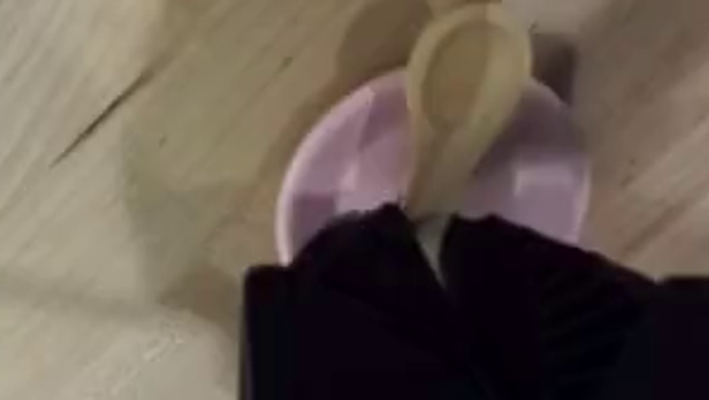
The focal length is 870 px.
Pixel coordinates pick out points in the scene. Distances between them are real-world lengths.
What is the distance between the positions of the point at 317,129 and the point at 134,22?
4.8cm

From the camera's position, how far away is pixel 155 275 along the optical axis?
21.8 cm

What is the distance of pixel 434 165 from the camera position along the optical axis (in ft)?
0.709

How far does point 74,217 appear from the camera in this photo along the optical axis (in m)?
0.205

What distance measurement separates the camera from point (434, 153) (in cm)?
21.5

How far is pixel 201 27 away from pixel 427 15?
0.175ft

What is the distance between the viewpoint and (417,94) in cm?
20.9

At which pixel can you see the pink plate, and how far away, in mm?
(331, 163), 208 mm

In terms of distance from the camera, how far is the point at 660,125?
237 millimetres

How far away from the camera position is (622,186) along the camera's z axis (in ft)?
0.797

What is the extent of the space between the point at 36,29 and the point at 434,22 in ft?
0.300

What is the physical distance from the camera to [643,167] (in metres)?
0.242

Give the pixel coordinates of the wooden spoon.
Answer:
[462,91]

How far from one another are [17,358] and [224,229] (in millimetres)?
65

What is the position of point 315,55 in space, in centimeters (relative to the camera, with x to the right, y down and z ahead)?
(-0.9, -3.4, 20.3)

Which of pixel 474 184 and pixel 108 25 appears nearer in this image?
pixel 108 25

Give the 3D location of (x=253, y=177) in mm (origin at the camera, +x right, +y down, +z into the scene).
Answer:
(-25, -6, 213)
